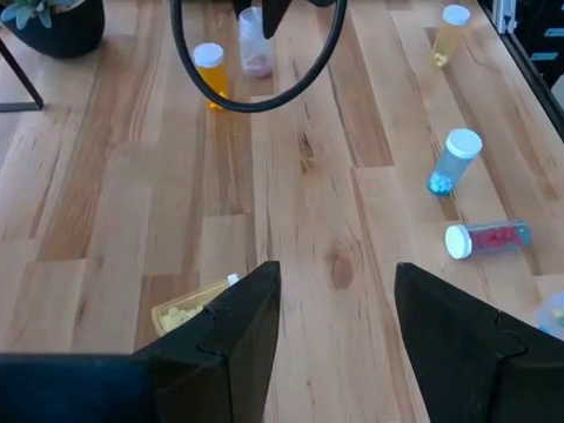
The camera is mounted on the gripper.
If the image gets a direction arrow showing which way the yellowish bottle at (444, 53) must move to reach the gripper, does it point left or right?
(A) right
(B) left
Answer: (B)
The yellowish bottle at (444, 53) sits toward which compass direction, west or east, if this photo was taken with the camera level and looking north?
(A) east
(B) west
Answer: (A)
